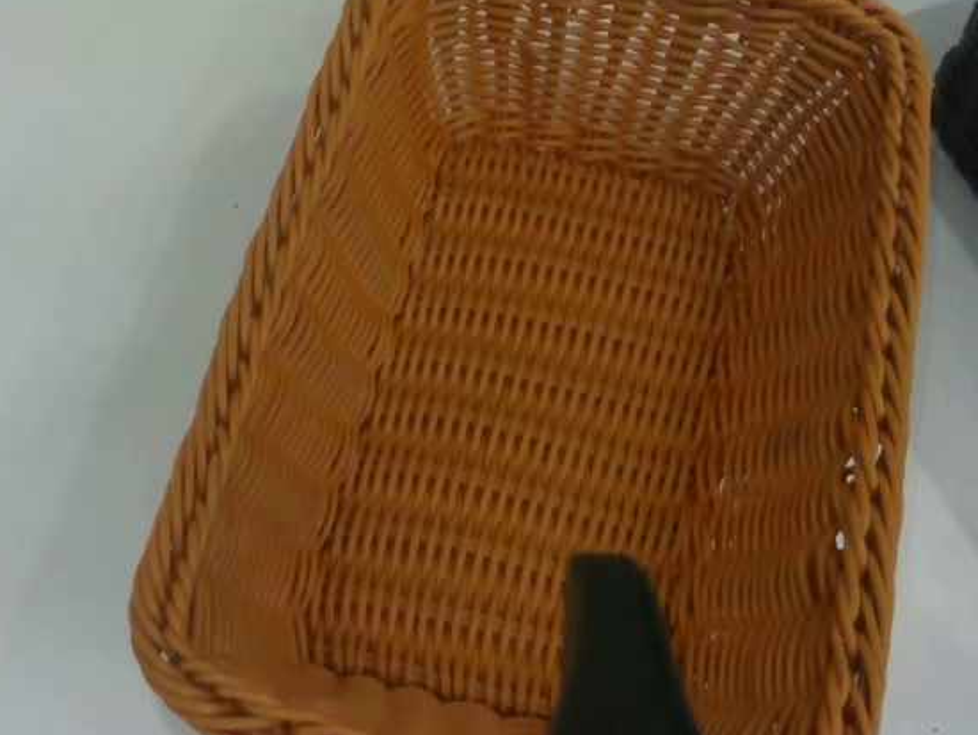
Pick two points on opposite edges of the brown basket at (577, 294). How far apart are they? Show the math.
Physical span ≈ 22.2 cm
Edges: (217, 349), (905, 408)
Span in pixels = √((905 - 217)² + (408 - 349)²) = 691 px
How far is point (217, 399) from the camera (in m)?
0.359
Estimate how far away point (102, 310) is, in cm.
47.6
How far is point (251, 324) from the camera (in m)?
0.368
